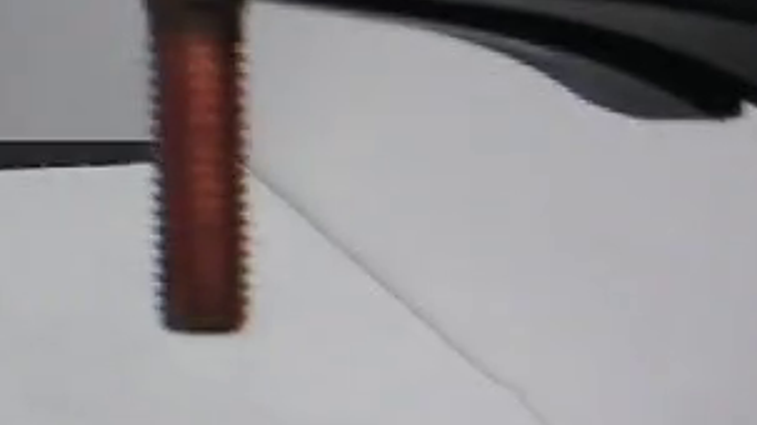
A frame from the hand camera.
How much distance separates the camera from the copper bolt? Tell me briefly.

It's 11.1 cm away.

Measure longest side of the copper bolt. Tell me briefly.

About 2.9 cm.

